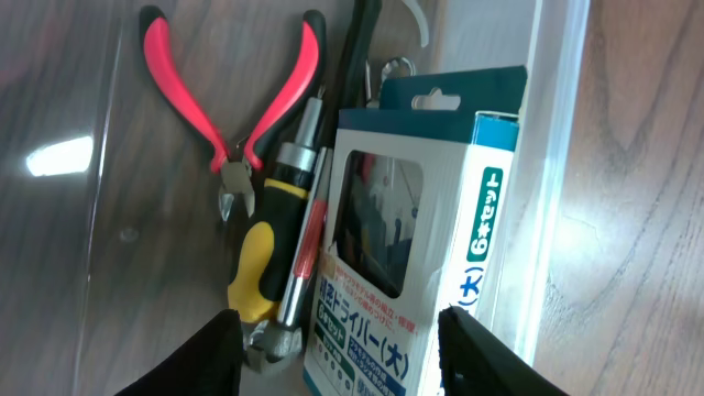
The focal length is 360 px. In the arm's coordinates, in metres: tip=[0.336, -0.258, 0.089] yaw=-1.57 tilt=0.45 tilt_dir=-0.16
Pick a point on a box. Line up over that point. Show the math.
Box: at (407, 281)
Where the gripper would land: (339, 259)
Offset right in the picture ~ 0.018 m
Offset up in the picture ~ 0.008 m, ignoring height (the point only appears below the landing spot because of the viewpoint)
Picture right, in the arm's axes = (cos(yaw), sin(yaw)) = (cos(-1.57), sin(-1.57)) = (0.001, -1.000)
Picture up, in the arm's axes = (-sin(yaw), cos(yaw)) = (1.000, 0.001)
Move = offset right * picture right + offset up * picture up = 0.018 * (0.001, -1.000) + 0.008 * (1.000, 0.001) = (0.008, -0.018) m
Target = tip + move = (0.336, -0.258) + (0.008, -0.018) = (0.344, -0.276) m
Length of the move = sqrt(0.008**2 + (-0.018)**2) = 0.01970 m
Lined up already (within 0.02 m)? 0.01970 < 0.02, so yes
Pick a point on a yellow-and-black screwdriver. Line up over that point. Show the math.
Yellow-and-black screwdriver: at (267, 249)
Where the gripper would land: (339, 259)
Offset right in the picture ~ -0.031 m
Offset up in the picture ~ 0.012 m
Picture right, in the arm's axes = (cos(yaw), sin(yaw)) = (cos(-1.57), sin(-1.57)) = (0.001, -1.000)
Picture up, in the arm's axes = (-sin(yaw), cos(yaw)) = (1.000, 0.001)
Move = offset right * picture right + offset up * picture up = -0.031 * (0.001, -1.000) + 0.012 * (1.000, 0.001) = (0.012, 0.031) m
Target = tip + move = (0.336, -0.258) + (0.012, 0.031) = (0.348, -0.227) m
Length of the move = sqrt(0.012**2 + 0.031**2) = 0.033 m
Lined up already (within 0.02 m)? 0.033 >= 0.02, so no
